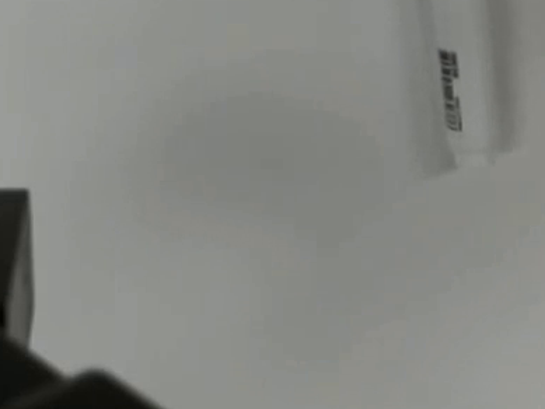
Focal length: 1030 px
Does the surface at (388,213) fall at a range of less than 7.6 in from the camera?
No

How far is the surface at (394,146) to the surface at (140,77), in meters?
About 0.083 m.

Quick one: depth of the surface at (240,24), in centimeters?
Maybe 31.2 cm.

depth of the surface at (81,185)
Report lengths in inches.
The camera is 13.1 in from the surface at (81,185).

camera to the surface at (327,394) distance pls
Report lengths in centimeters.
The depth is 37.7 cm.

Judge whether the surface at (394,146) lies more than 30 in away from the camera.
No

